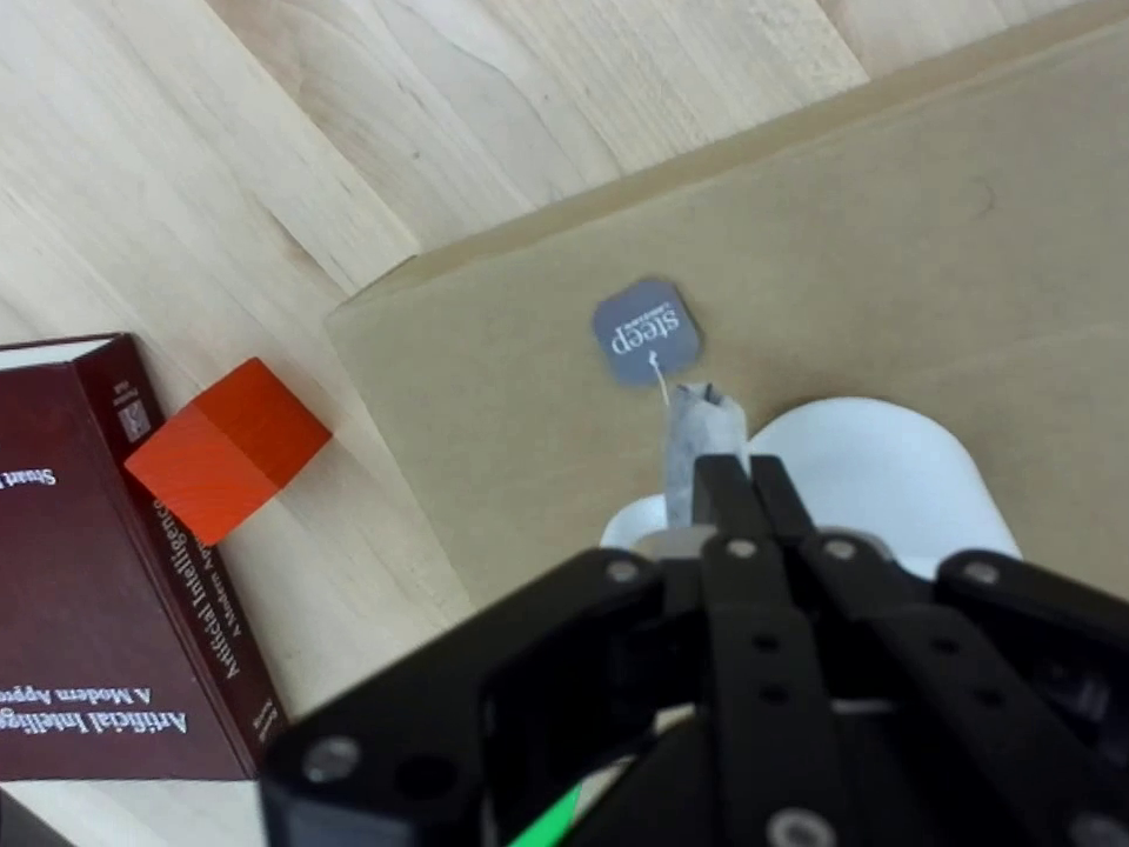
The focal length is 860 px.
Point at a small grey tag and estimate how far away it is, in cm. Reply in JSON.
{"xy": [642, 321], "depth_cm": 25.7}
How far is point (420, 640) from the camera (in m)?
0.44
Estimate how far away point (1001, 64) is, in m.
0.21
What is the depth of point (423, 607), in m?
0.43
